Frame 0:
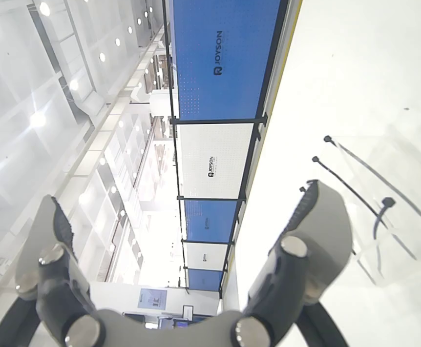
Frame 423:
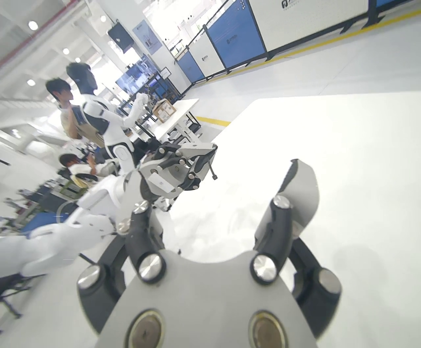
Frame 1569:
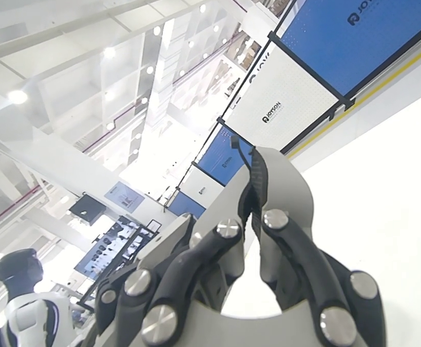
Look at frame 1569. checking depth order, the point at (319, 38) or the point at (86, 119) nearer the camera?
the point at (319, 38)

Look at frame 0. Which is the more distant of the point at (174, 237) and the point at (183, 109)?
the point at (174, 237)

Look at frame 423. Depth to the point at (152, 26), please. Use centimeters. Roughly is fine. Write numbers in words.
four hundred four centimetres

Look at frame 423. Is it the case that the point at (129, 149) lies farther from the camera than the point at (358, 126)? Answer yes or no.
yes

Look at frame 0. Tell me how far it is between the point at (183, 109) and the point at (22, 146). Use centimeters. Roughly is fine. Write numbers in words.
five hundred ten centimetres

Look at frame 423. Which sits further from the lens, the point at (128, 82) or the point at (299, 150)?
the point at (128, 82)

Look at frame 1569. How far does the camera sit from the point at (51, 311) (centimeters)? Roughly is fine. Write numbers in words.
one hundred forty centimetres

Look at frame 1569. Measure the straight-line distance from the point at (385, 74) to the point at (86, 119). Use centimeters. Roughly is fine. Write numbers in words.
eight hundred eight centimetres

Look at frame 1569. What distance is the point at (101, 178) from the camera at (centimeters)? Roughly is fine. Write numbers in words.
five hundred sixty-seven centimetres

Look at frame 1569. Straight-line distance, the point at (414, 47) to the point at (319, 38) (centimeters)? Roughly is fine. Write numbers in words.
seventy-nine centimetres

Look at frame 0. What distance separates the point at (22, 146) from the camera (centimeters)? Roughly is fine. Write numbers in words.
four hundred ninety-five centimetres

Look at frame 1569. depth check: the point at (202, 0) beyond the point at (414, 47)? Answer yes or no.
yes

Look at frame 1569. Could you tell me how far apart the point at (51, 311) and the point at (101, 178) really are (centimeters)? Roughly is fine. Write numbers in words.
four hundred fifty-six centimetres

